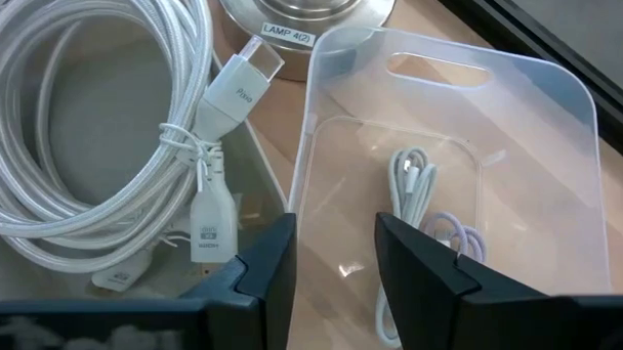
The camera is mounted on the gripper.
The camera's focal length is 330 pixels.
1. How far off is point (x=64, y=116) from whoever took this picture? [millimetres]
About 216 millimetres from the camera.
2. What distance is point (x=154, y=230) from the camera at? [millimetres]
144 millimetres.
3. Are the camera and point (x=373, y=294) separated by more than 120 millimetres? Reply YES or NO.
YES
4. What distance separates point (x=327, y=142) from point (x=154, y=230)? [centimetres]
Just about 12.4 centimetres.
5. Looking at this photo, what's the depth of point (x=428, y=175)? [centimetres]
About 20.3 centimetres.
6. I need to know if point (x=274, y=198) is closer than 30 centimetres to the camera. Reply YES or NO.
YES
